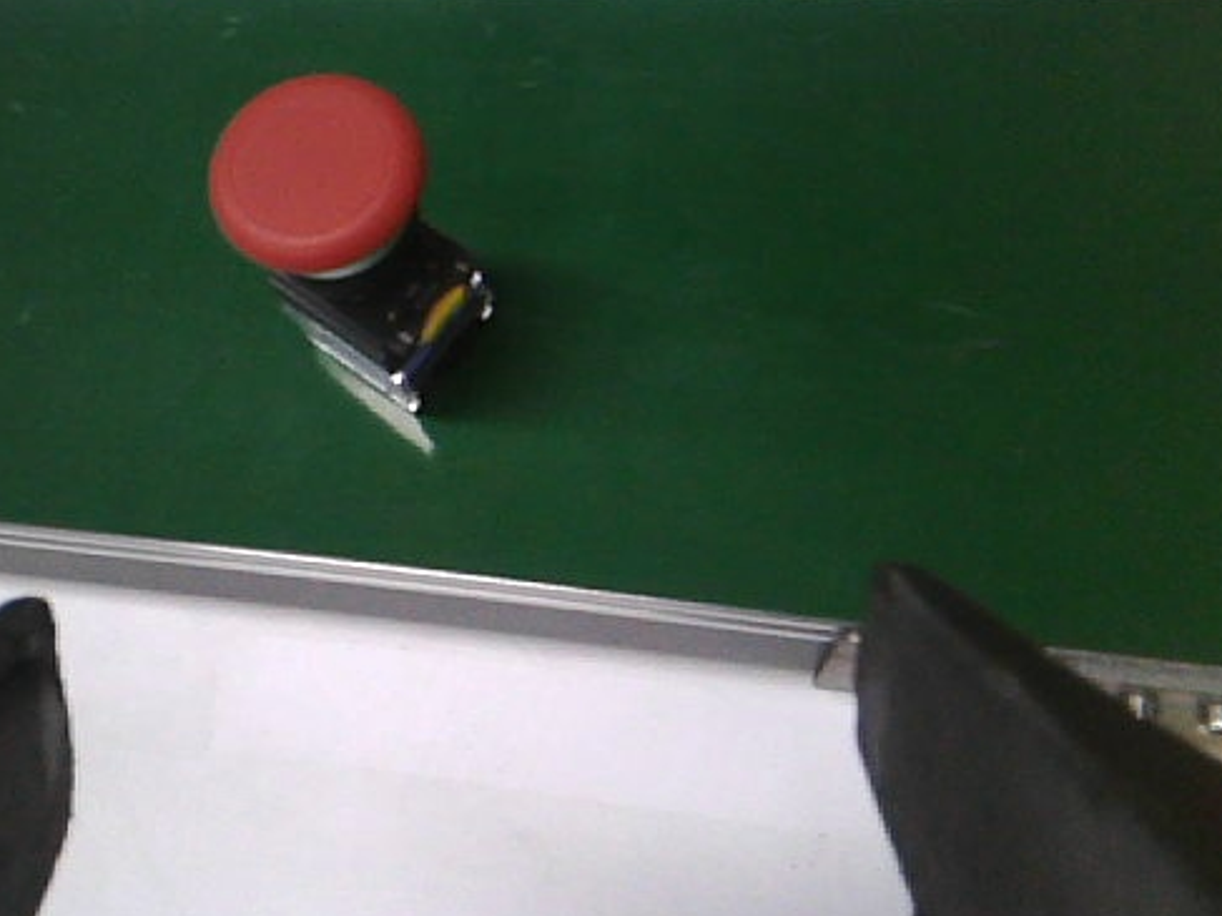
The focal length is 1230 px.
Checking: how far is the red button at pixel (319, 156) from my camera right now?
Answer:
From the lens, the red button at pixel (319, 156) is about 201 mm away.
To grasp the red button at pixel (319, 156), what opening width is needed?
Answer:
The span of the red button at pixel (319, 156) from edge to edge is 36 mm.
